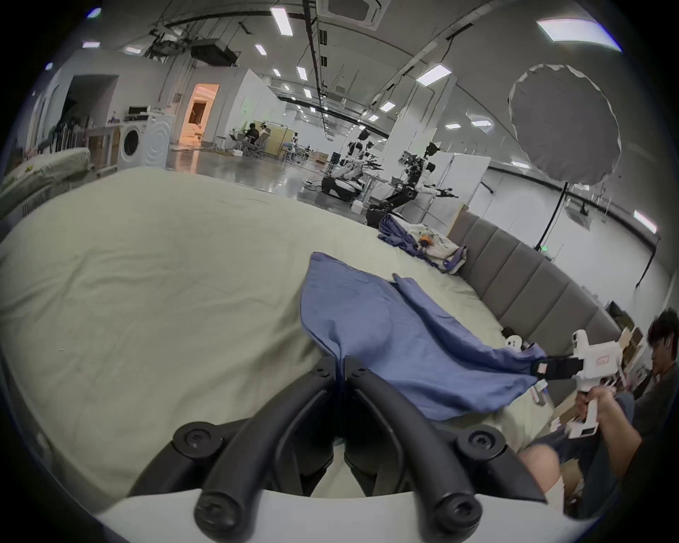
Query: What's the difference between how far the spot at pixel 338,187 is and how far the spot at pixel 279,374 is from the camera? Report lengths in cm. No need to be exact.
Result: Roughly 364cm.
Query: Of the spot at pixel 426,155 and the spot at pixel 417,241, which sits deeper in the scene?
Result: I think the spot at pixel 426,155.
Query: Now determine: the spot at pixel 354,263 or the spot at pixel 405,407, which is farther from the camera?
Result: Probably the spot at pixel 354,263.
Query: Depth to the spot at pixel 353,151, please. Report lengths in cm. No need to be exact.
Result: 357cm.
